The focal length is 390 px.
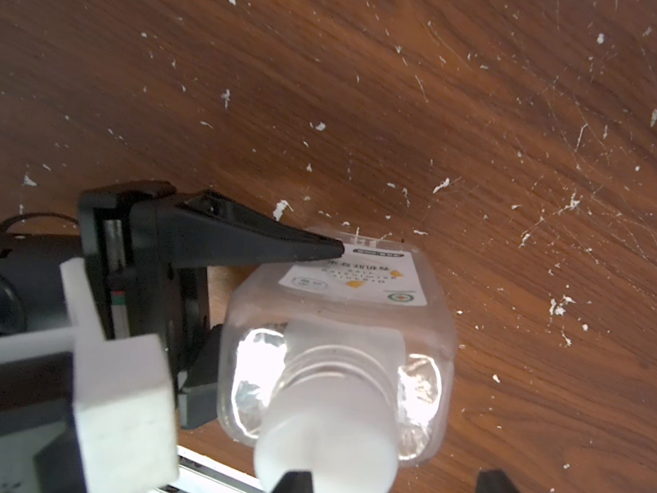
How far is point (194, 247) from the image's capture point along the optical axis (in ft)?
0.537

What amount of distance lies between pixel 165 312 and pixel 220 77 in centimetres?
14.9

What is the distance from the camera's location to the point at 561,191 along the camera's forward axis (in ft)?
0.811

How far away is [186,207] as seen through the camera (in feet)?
0.548

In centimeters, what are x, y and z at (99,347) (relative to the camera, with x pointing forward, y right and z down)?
(11.6, -6.3, 2.7)

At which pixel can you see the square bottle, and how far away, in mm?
(345, 283), 165 mm

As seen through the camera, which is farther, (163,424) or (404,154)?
(404,154)

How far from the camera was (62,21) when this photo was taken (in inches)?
9.99

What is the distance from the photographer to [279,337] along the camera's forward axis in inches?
5.36

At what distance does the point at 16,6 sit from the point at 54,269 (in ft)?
0.566

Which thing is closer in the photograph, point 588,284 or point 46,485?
point 46,485

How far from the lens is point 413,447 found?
0.136 metres

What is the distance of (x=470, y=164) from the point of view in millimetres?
249

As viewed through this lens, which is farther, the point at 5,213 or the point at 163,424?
the point at 5,213

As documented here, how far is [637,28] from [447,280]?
0.188 metres

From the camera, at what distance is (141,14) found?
9.82 inches

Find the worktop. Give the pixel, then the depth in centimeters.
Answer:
[582,224], 25.0 centimeters

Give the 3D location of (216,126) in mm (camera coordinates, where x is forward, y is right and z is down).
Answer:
(258, -68, -69)

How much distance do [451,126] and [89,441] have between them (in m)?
0.233
